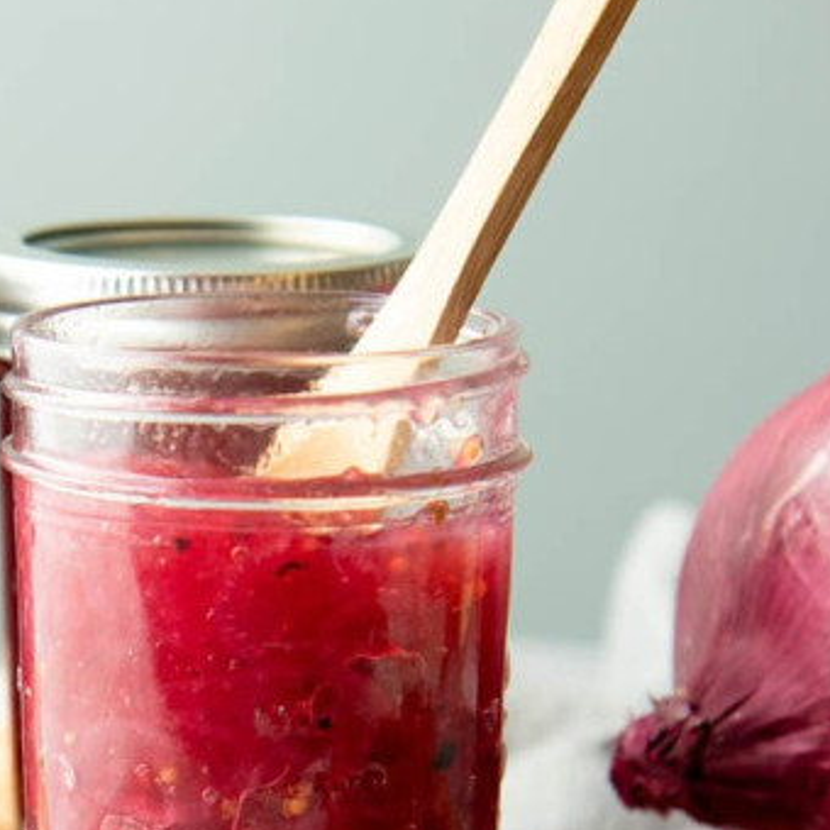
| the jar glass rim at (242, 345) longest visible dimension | 7.1 centimeters. |
